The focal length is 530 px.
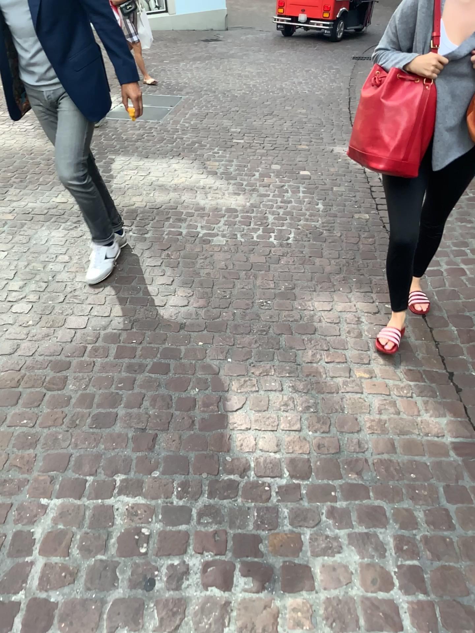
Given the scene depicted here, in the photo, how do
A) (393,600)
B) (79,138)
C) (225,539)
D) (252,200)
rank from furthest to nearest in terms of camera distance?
1. (252,200)
2. (79,138)
3. (225,539)
4. (393,600)

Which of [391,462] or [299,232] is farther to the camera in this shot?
[299,232]

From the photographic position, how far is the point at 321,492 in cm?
171

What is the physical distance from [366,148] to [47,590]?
1747 mm

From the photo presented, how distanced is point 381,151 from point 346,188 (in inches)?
86.8

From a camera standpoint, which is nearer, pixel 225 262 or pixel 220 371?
pixel 220 371

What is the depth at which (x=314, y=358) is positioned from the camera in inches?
90.0

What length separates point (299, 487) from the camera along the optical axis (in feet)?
5.66

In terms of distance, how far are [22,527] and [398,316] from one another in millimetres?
1658

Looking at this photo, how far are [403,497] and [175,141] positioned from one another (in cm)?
408

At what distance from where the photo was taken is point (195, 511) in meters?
1.64

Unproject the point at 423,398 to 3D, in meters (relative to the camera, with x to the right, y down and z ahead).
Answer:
(0.74, 0.35, 2.09)

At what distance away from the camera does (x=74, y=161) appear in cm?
255

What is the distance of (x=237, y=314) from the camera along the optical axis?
2.57 m

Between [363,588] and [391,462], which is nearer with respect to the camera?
[363,588]

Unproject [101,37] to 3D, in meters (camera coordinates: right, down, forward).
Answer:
(-0.59, -1.18, 2.28)

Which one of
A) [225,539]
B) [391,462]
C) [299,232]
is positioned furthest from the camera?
[299,232]

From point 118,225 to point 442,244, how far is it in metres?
1.90

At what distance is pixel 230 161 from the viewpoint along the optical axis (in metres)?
4.50

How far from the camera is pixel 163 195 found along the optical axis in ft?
12.6

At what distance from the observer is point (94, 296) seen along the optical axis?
267cm

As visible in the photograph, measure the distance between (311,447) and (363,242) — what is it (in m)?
1.75

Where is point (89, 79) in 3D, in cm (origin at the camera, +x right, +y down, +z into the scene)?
(-65, -102, 232)
